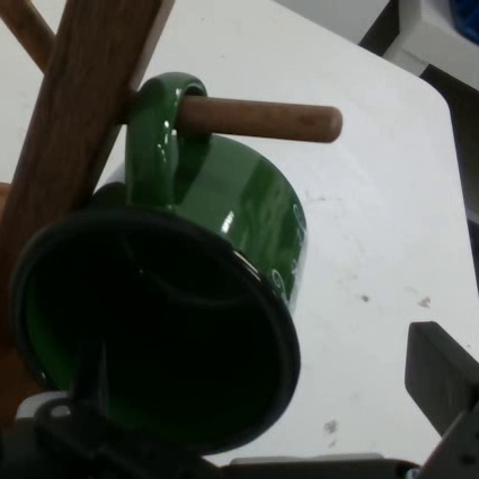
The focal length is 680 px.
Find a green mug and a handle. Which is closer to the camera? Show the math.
Green mug: pixel (176, 269), depth ≈ 25.4 cm
Handle: pixel (150, 158), depth ≈ 18.7 cm
Compare the depths: 18.7 < 25.4
Closer to the camera: handle
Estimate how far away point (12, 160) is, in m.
0.38
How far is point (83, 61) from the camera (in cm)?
18.0
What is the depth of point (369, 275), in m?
0.43
